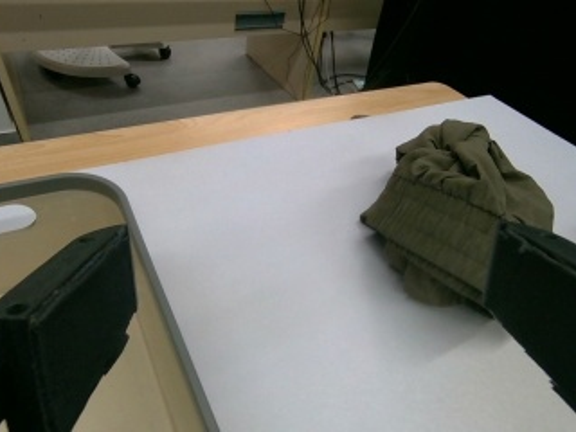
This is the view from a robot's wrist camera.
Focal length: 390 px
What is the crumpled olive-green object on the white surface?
It looks like a fabric hat with a stitched brim.
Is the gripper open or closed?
The gripper is open, with its two jaws wide apart.
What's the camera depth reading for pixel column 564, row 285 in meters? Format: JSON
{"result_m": 0.073}
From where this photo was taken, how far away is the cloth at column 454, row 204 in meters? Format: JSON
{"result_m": 0.276}
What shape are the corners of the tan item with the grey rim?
The corner that can be seen is rounded.
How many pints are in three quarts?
Six pints
